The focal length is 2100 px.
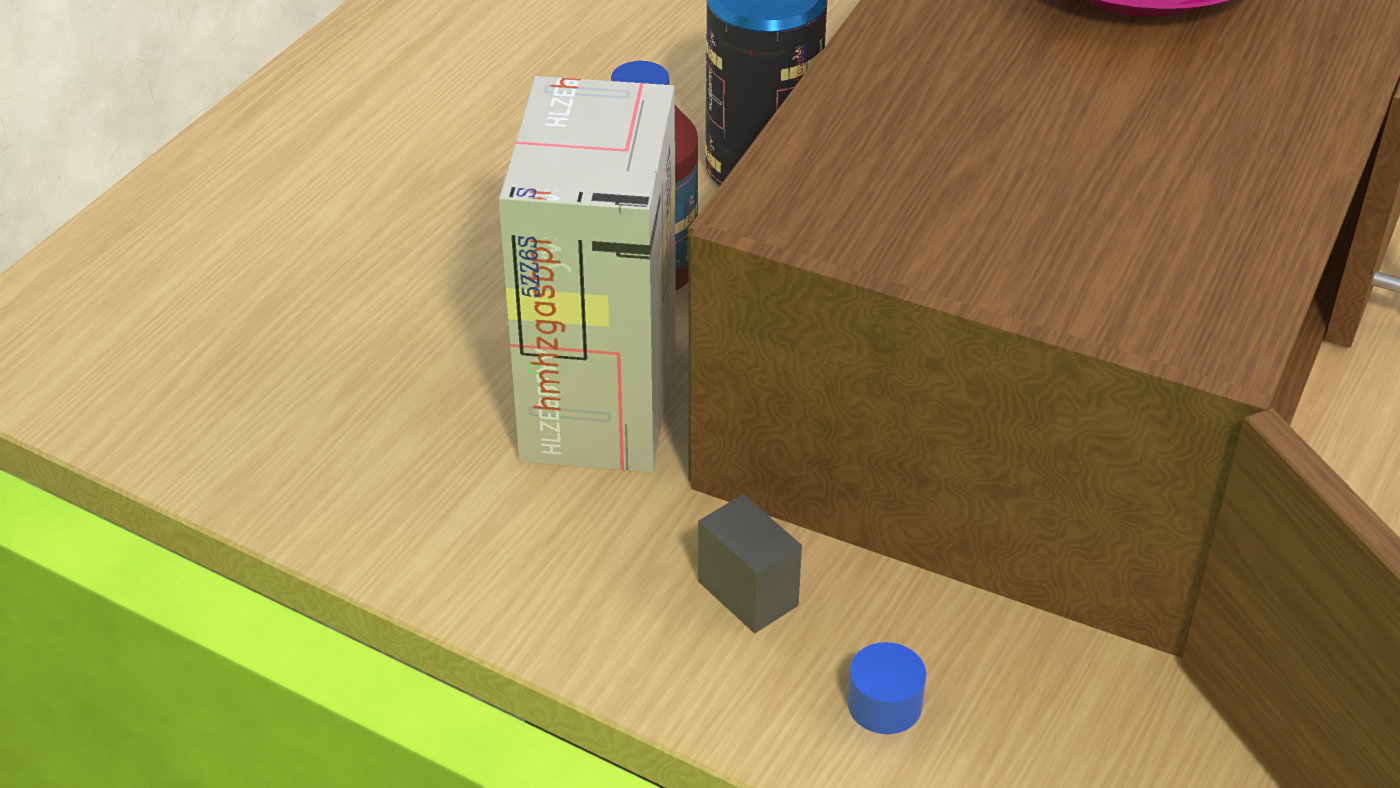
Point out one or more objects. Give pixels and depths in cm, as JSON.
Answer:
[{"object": "block", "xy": [749, 563], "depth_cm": 95.0}, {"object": "can", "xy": [753, 69], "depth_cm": 114.3}]

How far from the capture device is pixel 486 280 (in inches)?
45.54

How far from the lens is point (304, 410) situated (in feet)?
3.549

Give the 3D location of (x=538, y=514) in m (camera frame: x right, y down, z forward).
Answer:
(-0.079, 0.059, 1.029)

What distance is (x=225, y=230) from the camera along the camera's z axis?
1.187m

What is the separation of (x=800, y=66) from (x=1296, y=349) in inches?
12.01

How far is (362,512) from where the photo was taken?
3.379 feet

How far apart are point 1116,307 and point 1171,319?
0.077ft

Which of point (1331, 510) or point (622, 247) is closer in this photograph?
point (1331, 510)

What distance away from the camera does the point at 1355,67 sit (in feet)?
3.369

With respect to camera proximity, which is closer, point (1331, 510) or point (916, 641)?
point (1331, 510)

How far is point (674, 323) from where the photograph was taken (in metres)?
1.101

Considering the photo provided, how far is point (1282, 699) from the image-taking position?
888 mm

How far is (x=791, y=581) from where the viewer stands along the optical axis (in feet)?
3.184

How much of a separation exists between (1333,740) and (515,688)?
358 mm

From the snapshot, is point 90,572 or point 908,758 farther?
point 908,758

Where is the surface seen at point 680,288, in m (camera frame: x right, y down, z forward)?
(-0.011, -0.058, 1.153)

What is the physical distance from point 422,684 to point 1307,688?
484mm
